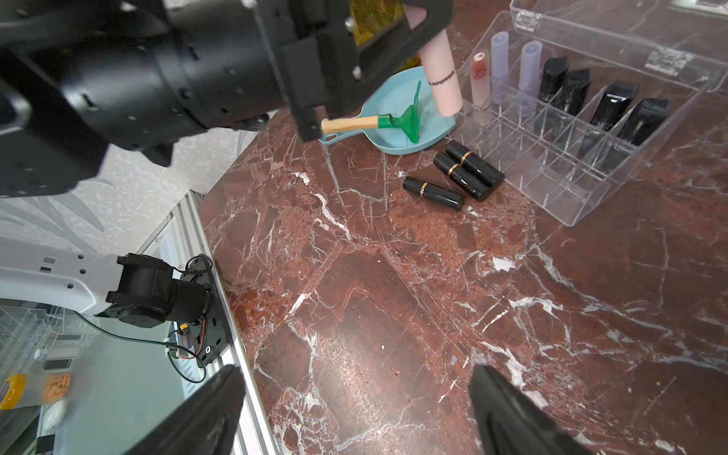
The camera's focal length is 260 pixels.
Aligning the fingers with the teal dish @ [397, 145], as seen in the wrist camera, takes a vertical move of 0.020 metres up.
The camera's distance to the teal dish @ [397, 145] comes out to 0.390 metres.
With respect to the fingers, the pale pink tube @ [443, 79] is located on the right.
The gripper-frame move from the fingertips to the green toy rake @ [395, 120] is 0.058 metres right, 0.053 metres up and 0.357 metres forward.
The forward offset of the pale pink tube @ [443, 79] from the gripper's fingertips along the approach axis is 0.142 metres.
From the wrist cam's viewpoint, getting the tool on the pale pink tube @ [443, 79] means going up.
